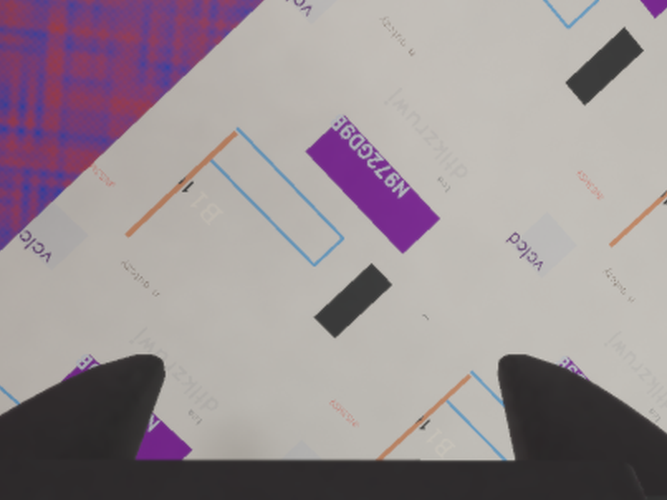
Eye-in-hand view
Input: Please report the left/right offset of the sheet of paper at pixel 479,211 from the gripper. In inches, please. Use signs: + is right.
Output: 1.4
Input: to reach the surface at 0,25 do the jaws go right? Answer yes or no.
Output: No
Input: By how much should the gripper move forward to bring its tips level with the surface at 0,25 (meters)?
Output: 0.045
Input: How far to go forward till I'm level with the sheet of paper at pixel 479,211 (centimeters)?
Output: 4.3
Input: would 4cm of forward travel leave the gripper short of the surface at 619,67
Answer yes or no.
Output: Yes
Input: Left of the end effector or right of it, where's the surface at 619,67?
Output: right
